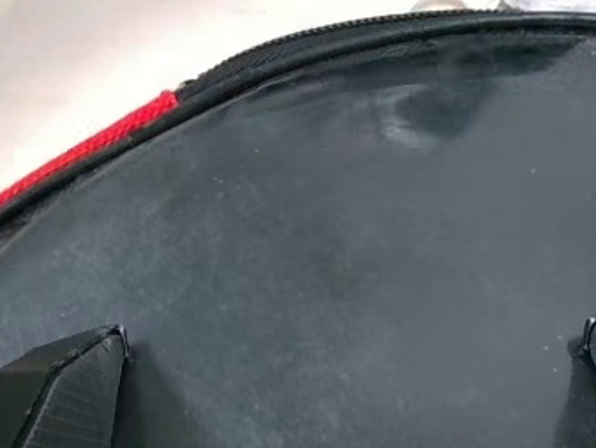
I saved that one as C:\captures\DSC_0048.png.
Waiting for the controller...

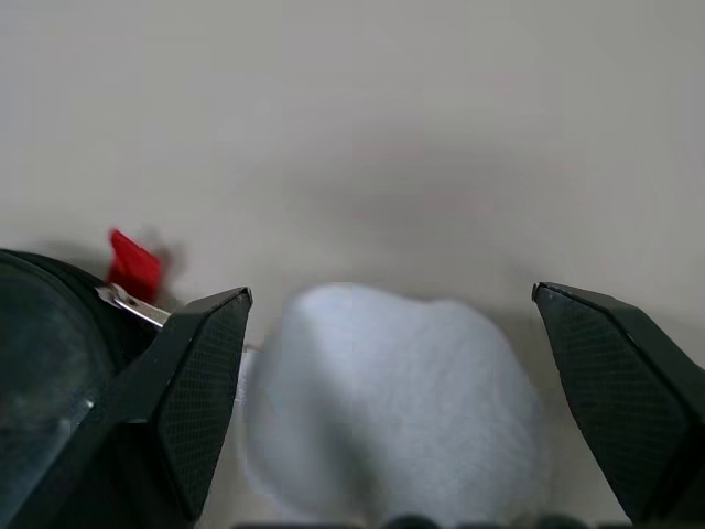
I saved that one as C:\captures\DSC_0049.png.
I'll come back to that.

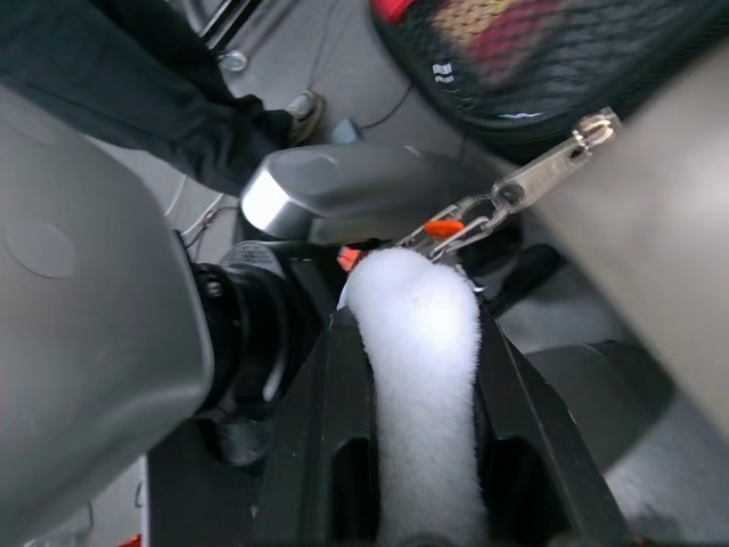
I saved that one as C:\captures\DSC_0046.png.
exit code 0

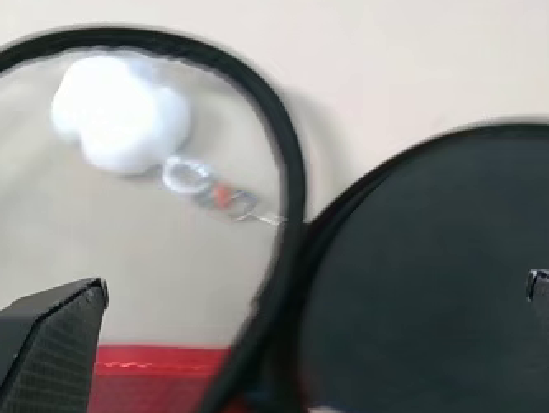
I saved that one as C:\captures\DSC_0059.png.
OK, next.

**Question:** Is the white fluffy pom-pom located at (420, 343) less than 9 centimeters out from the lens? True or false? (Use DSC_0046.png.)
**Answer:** True.

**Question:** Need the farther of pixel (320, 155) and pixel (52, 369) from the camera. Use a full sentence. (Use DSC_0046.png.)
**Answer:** In terms of distance to the camera, between pixel (320, 155) and pixel (52, 369) the larger belongs to pixel (320, 155).

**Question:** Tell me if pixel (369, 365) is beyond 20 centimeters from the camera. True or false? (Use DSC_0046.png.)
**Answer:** False.

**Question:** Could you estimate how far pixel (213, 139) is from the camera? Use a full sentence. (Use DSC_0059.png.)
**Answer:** The depth at pixel (213, 139) is 31.3 centimeters.

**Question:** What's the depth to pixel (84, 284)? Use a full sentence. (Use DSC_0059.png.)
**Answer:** From the lens, pixel (84, 284) is about 10.1 centimeters away.

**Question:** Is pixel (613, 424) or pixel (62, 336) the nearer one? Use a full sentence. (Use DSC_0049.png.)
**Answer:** Looking at pixel (613, 424) and pixel (62, 336), what sits nearer the lens is pixel (613, 424).

